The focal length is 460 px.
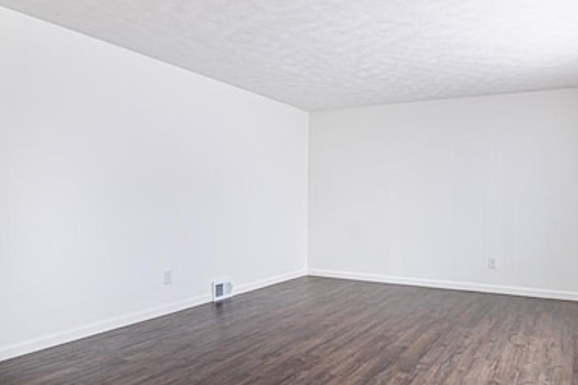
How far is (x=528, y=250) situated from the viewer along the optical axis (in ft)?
17.0

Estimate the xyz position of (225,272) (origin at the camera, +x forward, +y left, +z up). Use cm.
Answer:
(536, 71, -91)

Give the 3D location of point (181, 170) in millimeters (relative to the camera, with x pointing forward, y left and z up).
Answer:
(4812, 1073, 225)

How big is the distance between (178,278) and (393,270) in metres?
2.91

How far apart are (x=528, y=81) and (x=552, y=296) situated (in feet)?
8.25

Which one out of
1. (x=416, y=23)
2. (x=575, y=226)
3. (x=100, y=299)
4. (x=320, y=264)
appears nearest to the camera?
(x=416, y=23)

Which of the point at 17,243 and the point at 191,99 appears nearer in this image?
the point at 17,243

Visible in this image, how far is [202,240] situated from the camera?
5.08m

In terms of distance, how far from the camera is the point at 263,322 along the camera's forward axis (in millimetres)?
4320

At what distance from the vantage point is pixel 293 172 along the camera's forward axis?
6.62m

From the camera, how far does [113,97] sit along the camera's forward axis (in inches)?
164

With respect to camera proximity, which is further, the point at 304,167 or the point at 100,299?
the point at 304,167

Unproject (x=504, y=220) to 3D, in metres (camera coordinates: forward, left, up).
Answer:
(5.35, -2.66, -0.35)

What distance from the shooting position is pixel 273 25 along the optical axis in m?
3.44

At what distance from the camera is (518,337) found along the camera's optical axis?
3.70 m

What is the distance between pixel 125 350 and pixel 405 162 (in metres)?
4.08

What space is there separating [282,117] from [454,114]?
2.31m

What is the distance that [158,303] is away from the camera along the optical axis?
4.59 metres

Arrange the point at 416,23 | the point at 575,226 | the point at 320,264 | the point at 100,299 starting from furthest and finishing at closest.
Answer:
1. the point at 320,264
2. the point at 575,226
3. the point at 100,299
4. the point at 416,23

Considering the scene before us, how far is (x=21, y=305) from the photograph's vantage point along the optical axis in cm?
355

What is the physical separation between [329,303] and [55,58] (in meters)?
3.43

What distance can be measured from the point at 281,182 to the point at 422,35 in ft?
10.8

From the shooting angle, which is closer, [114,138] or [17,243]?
[17,243]
